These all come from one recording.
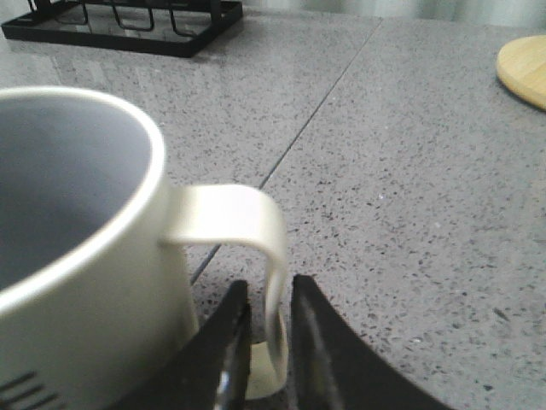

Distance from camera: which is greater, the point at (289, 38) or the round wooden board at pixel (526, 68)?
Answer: the point at (289, 38)
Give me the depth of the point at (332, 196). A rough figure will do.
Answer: 0.22 meters
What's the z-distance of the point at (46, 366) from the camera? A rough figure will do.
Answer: 0.07 meters
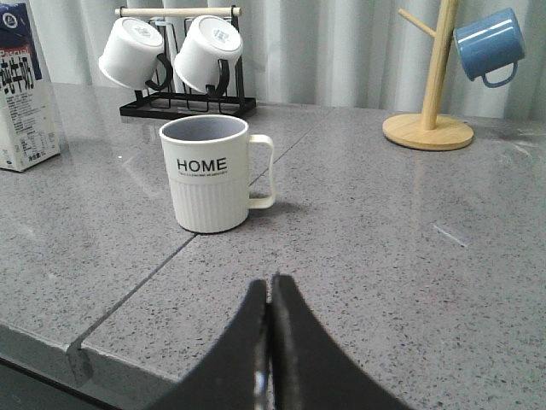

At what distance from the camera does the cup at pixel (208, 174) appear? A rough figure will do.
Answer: 0.37 meters
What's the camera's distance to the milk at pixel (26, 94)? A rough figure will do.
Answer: 0.54 meters
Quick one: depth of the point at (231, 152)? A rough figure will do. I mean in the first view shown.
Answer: 0.26 meters
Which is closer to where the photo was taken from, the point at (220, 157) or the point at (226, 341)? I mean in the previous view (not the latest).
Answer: the point at (226, 341)
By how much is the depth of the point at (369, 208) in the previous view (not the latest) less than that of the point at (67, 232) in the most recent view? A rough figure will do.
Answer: 0.21 meters
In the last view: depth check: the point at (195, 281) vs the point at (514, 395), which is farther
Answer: the point at (195, 281)
